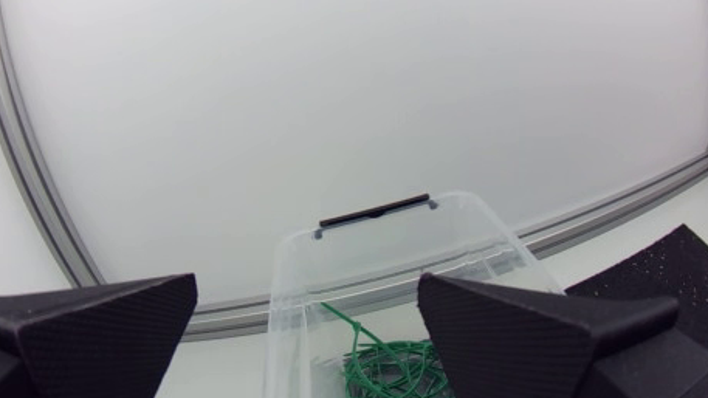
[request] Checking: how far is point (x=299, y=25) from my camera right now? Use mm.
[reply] 341
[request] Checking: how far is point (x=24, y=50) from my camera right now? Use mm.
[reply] 278
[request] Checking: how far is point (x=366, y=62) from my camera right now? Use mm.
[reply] 369
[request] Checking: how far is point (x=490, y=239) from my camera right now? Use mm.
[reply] 270
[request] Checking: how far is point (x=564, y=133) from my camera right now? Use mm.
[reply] 446
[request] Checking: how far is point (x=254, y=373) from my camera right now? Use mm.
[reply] 392
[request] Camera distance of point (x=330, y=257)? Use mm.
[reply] 337
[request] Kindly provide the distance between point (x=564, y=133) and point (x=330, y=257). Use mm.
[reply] 383
